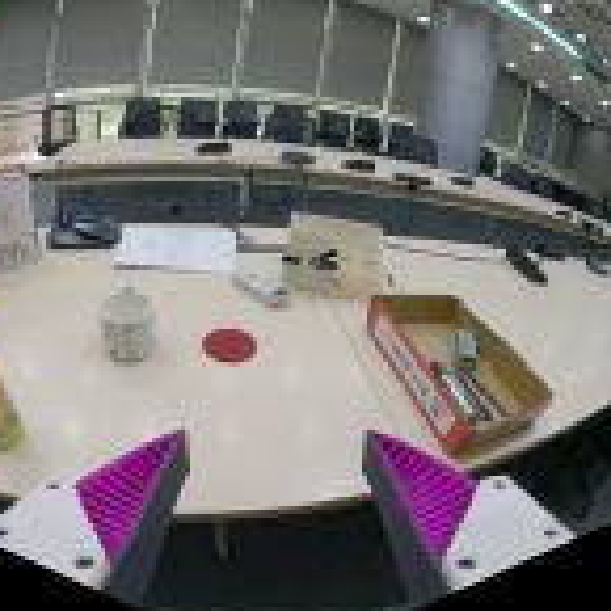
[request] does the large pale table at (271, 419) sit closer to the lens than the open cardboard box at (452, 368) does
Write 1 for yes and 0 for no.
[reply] 1
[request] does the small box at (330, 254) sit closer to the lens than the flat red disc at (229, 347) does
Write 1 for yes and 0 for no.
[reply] 0
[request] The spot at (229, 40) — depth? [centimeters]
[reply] About 422.9 centimeters from the camera.
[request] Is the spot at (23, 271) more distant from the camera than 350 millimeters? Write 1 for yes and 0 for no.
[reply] 1
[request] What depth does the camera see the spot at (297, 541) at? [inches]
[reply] Close to 40.4 inches.
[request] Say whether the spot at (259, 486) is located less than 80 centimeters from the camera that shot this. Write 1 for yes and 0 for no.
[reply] 1
